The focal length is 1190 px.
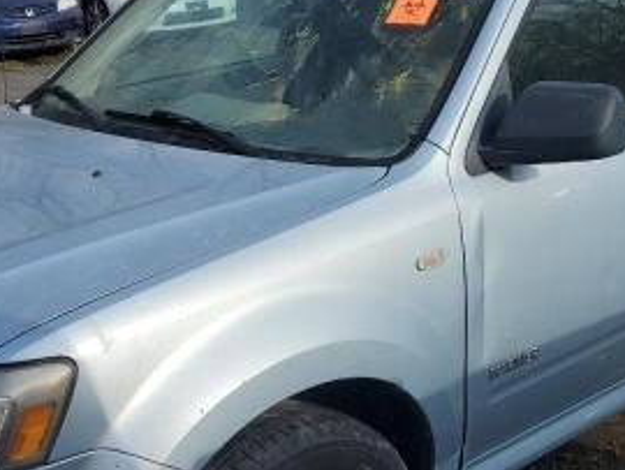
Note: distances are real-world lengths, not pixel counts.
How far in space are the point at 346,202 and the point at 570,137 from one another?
542 millimetres

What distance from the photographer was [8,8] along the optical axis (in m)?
13.1

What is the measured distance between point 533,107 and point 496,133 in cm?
12

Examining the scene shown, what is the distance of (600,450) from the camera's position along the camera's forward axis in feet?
13.6

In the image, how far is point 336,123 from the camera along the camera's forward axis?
305 cm

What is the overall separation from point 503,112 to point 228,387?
110 centimetres

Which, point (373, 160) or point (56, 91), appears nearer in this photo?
point (373, 160)

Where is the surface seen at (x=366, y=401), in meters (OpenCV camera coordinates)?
(0.13, 0.39, 2.77)

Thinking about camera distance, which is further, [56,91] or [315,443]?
[56,91]

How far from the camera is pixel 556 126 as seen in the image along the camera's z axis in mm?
2767

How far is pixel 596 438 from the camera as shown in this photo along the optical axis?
13.9 ft

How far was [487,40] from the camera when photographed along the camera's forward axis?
119 inches

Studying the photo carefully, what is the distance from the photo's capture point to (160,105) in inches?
133

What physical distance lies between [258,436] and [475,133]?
0.97m

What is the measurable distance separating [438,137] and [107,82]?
1243 mm

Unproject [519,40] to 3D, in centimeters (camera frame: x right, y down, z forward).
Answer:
(53, -50, 310)

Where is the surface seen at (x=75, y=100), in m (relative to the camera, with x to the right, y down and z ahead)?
(-0.72, -0.41, 3.62)

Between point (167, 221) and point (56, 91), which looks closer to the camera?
point (167, 221)

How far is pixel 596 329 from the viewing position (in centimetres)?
328

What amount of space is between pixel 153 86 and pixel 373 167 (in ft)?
3.13

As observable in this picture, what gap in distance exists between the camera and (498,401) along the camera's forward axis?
9.95ft
